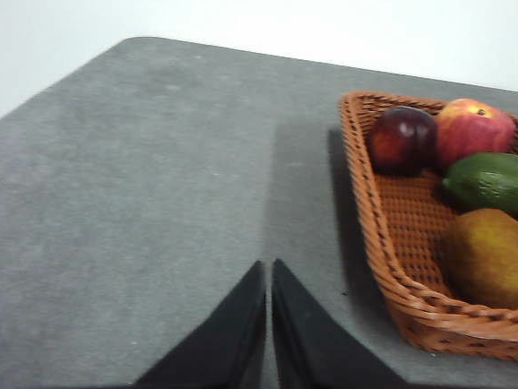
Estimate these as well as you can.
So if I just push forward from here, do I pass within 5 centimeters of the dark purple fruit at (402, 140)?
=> no
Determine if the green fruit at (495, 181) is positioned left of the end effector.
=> no
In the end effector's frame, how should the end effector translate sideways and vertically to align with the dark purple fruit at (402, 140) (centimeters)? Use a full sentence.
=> Aligning the claw with the dark purple fruit at (402, 140) in gripper coordinates takes 11.8 centimeters right and 2.8 centimeters down.
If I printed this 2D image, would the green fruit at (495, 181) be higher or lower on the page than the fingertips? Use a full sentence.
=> In the 2D image, the green fruit at (495, 181) appears higher than the fingertips.
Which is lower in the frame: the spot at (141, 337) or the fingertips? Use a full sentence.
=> The spot at (141, 337) is lower in the frame.
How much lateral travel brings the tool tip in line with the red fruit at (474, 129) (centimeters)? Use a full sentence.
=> The left-right offset of the red fruit at (474, 129) with respect to the end effector is 18.1 centimeters right.
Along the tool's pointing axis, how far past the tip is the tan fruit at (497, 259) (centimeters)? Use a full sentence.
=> Along where the gripper points, the separation between its tips and the tan fruit at (497, 259) is 10.6 centimeters.
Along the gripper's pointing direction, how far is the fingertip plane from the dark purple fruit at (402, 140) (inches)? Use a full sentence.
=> Projected onto the approach axis, the distance from the fingertips to the dark purple fruit at (402, 140) comes to 9.7 inches.
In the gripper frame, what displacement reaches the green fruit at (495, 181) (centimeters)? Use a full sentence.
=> The fingertips will meet the green fruit at (495, 181) after a gripper-frame move of 17.9 centimeters right, 4.8 centimeters down and 19.8 centimeters forward.
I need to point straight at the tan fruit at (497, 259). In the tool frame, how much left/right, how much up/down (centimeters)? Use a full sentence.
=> The sideways and vertical offset from the gripper's axis to the tan fruit at (497, 259) is 13.5 centimeters right and 6.2 centimeters down.
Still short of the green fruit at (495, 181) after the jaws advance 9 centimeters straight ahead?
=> yes
